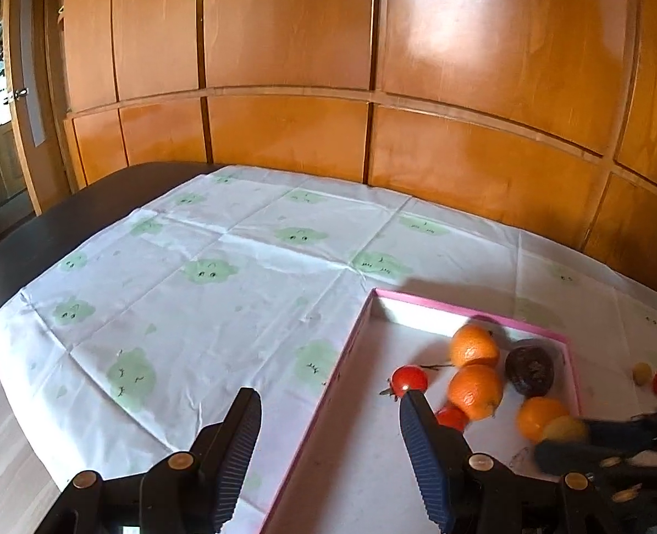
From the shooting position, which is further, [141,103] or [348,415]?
[141,103]

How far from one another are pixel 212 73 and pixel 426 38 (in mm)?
429

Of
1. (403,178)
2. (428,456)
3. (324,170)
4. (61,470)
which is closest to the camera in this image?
(428,456)

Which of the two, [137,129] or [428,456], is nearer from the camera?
[428,456]

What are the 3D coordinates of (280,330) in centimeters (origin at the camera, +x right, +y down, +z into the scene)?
(-4.1, 5.4, 28.3)

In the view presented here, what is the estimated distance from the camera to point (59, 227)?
47.2 cm

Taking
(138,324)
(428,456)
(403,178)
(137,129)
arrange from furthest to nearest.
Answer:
(137,129) → (403,178) → (138,324) → (428,456)

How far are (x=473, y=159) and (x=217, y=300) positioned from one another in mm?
418

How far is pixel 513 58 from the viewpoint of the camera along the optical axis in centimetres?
36.0

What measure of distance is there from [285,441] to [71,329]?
25.4cm

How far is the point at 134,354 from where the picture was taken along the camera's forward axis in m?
0.251

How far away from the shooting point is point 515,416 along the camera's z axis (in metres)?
0.207

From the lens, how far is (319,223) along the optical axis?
0.438 metres

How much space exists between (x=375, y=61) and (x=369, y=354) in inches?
17.65

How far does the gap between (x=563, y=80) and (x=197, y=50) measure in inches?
26.39

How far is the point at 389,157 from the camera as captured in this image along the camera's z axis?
538 millimetres

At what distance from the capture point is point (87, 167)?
3.218ft

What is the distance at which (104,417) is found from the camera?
196 mm

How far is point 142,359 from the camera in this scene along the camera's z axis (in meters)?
0.247

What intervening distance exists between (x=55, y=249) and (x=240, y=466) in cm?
53.0

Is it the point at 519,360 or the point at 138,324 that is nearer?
the point at 519,360

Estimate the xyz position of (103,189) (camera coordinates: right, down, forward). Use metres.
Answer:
(-0.486, -0.184, 0.606)

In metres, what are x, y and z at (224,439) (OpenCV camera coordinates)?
(-0.029, 0.047, 0.081)
